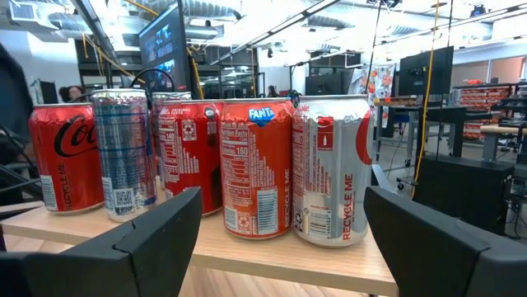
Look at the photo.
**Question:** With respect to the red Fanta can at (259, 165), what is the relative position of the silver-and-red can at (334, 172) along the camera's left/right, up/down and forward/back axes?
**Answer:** right 5.7 centimeters, then down 0.5 centimeters, then back 1.7 centimeters

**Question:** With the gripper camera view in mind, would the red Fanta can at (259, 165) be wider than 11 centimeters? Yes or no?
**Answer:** no

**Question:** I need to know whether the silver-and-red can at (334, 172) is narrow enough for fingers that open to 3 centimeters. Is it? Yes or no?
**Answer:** no

